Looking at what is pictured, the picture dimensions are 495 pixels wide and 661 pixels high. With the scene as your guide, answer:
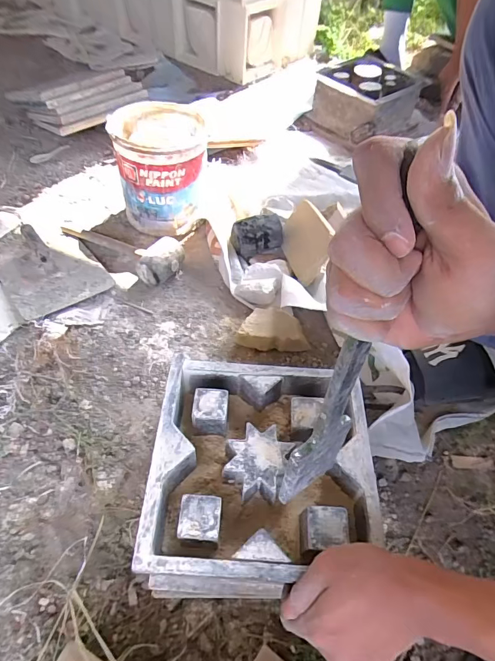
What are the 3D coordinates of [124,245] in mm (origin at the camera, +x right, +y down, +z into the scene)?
(-238, -164, 768)

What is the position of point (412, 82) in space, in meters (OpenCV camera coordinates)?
(0.444, -0.668, 1.108)

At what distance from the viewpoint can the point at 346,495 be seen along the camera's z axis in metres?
0.429

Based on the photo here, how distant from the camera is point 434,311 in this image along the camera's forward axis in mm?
199

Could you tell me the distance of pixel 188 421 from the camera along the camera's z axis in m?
0.496

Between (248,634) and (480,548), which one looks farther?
(480,548)

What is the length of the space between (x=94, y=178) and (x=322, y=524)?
0.892m

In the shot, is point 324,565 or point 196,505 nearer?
point 324,565

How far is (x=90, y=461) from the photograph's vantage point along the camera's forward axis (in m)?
0.525

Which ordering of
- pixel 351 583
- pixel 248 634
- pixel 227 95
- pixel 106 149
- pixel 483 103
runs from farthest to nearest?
pixel 227 95
pixel 106 149
pixel 483 103
pixel 248 634
pixel 351 583

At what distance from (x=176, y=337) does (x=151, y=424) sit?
161 millimetres

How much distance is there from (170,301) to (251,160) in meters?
0.483

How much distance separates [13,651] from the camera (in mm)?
399

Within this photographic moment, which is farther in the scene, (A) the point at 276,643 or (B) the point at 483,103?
(B) the point at 483,103

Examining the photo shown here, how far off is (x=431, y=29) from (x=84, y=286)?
2218 millimetres

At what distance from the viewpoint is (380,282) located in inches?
7.42

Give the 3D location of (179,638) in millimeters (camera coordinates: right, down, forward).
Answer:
(-74, 331, 417)

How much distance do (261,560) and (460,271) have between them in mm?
298

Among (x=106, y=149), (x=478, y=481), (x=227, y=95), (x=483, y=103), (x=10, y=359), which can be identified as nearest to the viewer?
(x=483, y=103)

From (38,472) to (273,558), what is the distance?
345mm

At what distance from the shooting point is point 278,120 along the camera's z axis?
3.967 ft

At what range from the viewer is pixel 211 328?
27.25 inches

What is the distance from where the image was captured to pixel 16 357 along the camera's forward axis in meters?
0.601
